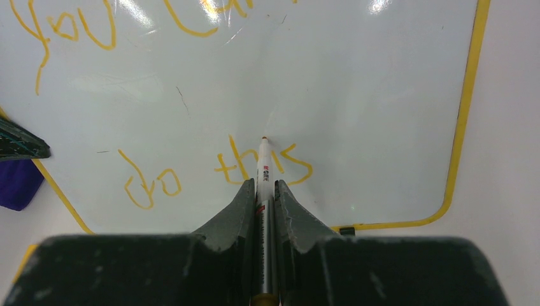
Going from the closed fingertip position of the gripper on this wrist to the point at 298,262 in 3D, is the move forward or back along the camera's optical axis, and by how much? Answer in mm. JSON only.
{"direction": "back", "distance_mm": 101}

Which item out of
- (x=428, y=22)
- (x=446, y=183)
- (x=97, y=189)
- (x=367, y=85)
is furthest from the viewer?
(x=97, y=189)

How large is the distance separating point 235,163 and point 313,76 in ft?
0.32

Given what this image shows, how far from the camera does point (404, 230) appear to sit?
0.26 m

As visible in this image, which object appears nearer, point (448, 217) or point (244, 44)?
point (244, 44)

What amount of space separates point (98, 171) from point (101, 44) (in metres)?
0.12

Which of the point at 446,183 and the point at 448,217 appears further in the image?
the point at 448,217

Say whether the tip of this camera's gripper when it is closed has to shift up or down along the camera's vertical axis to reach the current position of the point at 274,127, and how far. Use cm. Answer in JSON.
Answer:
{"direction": "up", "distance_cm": 3.7}

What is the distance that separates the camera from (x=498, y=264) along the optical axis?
0.25 metres

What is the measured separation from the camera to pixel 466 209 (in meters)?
0.27

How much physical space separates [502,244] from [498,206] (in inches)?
1.40

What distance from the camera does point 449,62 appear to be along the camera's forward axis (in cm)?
17.0

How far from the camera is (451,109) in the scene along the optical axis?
19.1 centimetres

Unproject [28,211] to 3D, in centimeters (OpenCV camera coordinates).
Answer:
(-29.8, 7.2, 33.9)

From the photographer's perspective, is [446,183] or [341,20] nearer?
[341,20]

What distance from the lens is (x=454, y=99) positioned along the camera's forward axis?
0.614 ft

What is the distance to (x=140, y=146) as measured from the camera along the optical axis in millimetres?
235

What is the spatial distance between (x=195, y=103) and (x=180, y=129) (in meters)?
0.03

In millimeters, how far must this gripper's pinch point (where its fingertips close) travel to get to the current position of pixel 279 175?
82

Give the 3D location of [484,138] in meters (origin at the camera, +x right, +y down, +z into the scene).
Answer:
(0.232, -0.016, 0.293)

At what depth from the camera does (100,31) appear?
0.605 feet

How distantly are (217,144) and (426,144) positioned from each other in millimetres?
162

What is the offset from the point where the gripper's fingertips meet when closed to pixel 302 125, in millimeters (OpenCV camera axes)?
(27, -37, 54)

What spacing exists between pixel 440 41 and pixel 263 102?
0.380 feet

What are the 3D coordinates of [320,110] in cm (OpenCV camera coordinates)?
(3.7, -3.1, 19.4)

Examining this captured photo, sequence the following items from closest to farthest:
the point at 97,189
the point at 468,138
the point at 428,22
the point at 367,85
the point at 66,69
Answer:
1. the point at 428,22
2. the point at 367,85
3. the point at 66,69
4. the point at 97,189
5. the point at 468,138

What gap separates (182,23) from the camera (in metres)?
0.18
